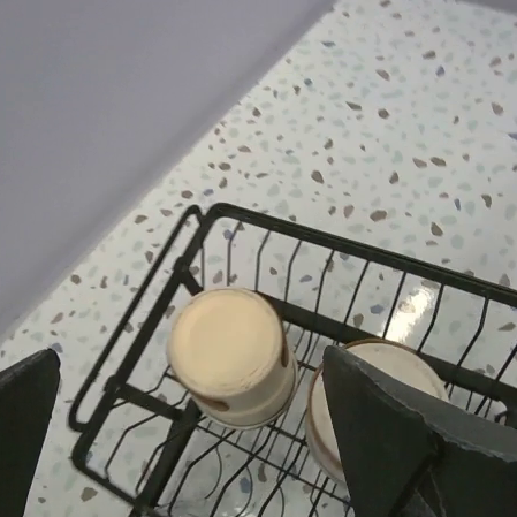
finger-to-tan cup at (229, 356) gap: 9.6 centimeters.
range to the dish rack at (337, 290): 54.5 centimeters.
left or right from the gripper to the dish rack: Right.
